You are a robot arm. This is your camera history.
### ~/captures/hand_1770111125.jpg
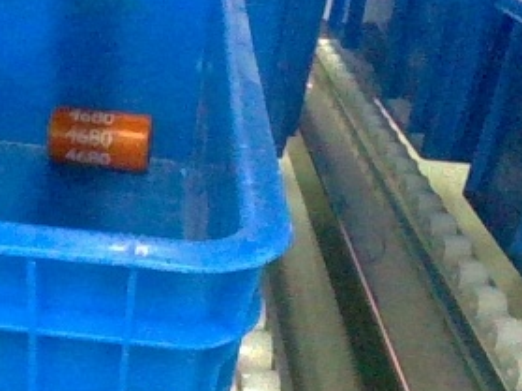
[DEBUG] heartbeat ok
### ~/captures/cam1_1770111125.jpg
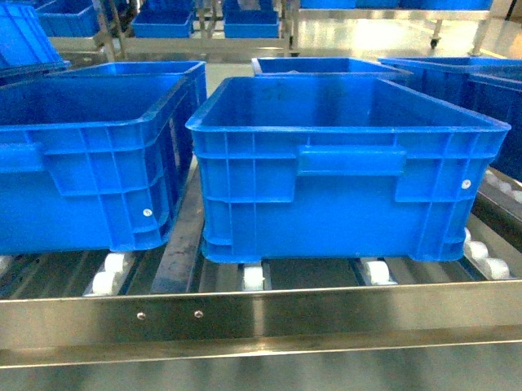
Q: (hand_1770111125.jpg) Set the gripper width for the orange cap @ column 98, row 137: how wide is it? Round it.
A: 4 cm
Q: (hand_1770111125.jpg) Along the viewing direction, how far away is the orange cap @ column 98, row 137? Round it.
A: 57 cm
